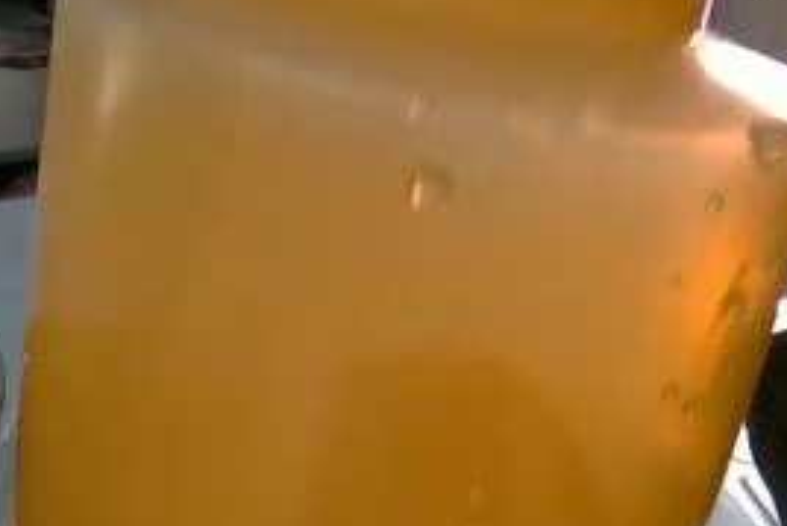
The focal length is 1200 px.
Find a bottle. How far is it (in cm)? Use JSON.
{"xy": [418, 215], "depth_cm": 6.6}
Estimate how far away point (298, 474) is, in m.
0.072
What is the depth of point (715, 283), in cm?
6.8
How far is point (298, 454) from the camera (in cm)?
7.2
